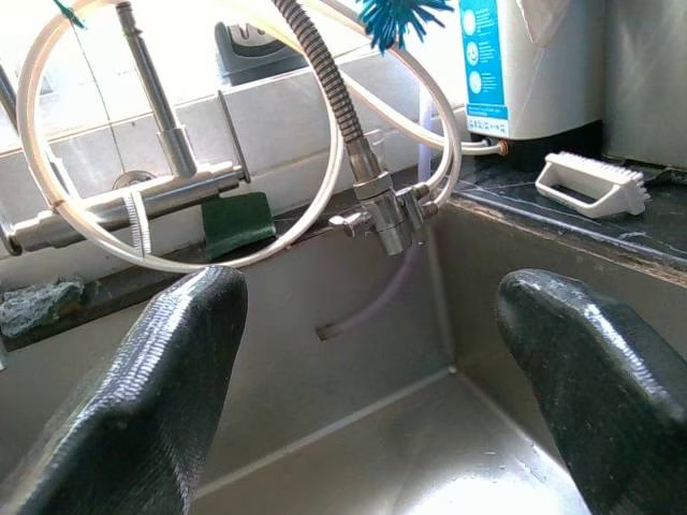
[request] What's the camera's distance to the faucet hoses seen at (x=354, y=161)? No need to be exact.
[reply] 27 centimetres
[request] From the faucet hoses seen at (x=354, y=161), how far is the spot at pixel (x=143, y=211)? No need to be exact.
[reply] 17 centimetres
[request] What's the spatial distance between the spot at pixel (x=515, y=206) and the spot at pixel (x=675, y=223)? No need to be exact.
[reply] 10 centimetres
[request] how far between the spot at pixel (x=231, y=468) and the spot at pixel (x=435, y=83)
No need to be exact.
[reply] 41 centimetres
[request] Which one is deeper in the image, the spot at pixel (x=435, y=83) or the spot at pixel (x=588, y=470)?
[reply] the spot at pixel (x=435, y=83)
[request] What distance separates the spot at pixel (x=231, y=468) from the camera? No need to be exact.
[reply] 43 centimetres
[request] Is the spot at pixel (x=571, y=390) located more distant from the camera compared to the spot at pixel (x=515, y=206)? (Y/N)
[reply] N
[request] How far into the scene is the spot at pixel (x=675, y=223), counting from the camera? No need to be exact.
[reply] 24 centimetres
